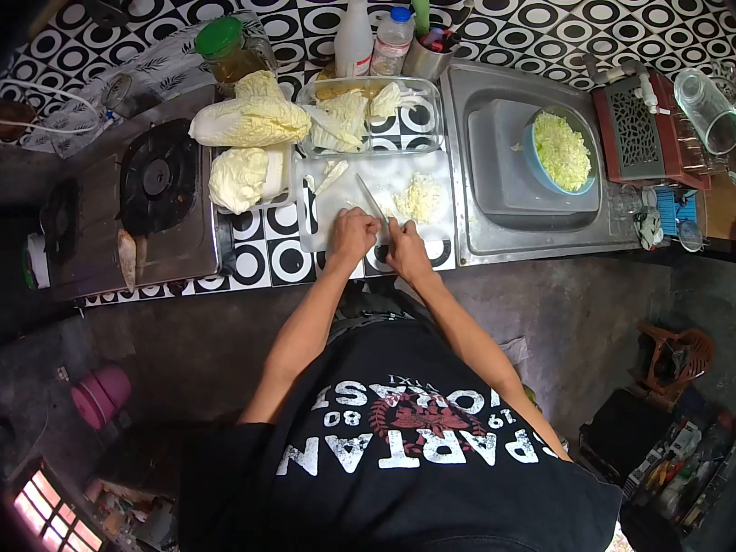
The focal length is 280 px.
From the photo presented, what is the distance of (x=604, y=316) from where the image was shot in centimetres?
153.1

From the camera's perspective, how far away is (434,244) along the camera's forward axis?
597 mm

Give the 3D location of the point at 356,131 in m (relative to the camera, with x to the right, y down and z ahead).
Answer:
(-0.028, -0.293, 0.523)

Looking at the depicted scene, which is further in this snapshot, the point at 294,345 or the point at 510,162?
the point at 510,162

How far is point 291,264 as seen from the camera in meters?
0.59

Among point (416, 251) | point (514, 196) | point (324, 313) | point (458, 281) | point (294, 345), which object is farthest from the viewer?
point (458, 281)

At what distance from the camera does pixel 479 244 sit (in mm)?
600

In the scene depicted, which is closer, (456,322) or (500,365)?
(500,365)

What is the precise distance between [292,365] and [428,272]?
0.913ft

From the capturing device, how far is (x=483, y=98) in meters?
0.58

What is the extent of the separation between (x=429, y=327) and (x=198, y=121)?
540 millimetres

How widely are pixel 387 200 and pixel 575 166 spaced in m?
0.44

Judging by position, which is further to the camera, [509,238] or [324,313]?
[509,238]

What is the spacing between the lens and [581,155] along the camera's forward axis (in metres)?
0.47

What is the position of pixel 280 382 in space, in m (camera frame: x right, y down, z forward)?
(-0.107, 0.128, 0.314)

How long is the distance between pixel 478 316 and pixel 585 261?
894 mm

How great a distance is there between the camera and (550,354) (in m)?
1.53

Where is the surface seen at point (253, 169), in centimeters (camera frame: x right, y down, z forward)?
(-19.0, -17.3, 41.5)

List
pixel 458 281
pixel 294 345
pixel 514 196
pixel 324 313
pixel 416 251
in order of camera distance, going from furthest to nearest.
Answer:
pixel 458 281, pixel 514 196, pixel 416 251, pixel 324 313, pixel 294 345

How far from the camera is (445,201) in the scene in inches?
22.75

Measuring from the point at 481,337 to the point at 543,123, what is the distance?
1.554ft

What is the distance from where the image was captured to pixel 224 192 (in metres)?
0.42

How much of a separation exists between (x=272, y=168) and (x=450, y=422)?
1.600 ft
